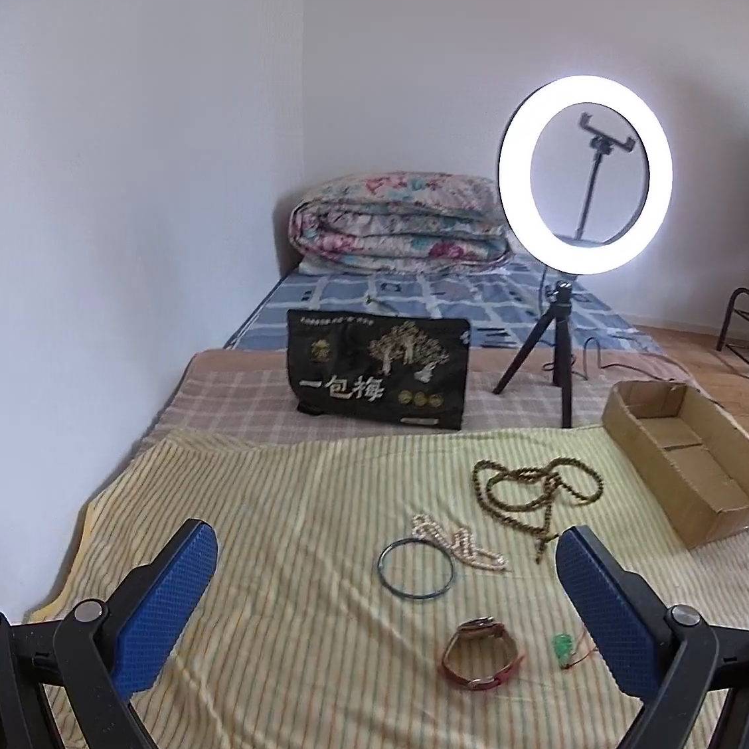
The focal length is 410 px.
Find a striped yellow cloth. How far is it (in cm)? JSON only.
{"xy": [262, 508], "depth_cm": 40.6}
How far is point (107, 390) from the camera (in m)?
0.43
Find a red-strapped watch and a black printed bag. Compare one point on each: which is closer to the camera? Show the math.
Red-strapped watch: at (481, 655), depth ≈ 27.5 cm
Black printed bag: at (378, 369), depth ≈ 51.9 cm
Comparison: 27.5 < 51.9
Closer: red-strapped watch
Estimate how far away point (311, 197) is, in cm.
111.0
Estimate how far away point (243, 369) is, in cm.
66.9
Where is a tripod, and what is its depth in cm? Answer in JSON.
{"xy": [563, 333], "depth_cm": 51.1}
